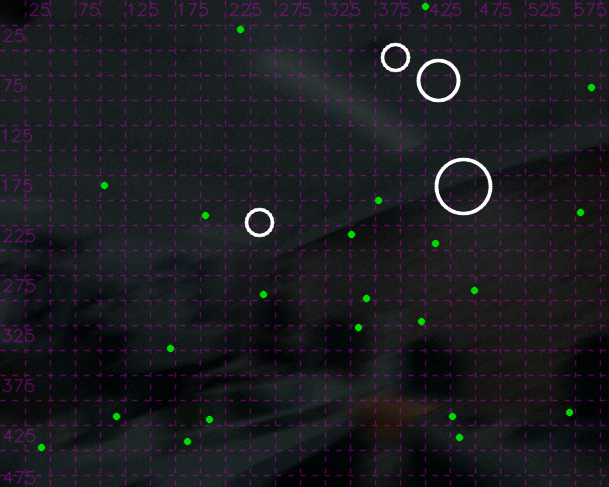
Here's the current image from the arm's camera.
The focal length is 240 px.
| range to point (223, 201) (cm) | 556 |
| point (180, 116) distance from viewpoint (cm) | 310 |
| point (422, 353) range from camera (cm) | 180 |
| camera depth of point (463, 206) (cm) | 253 |
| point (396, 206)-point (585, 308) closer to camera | point (585, 308) |
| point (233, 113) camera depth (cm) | 304 |
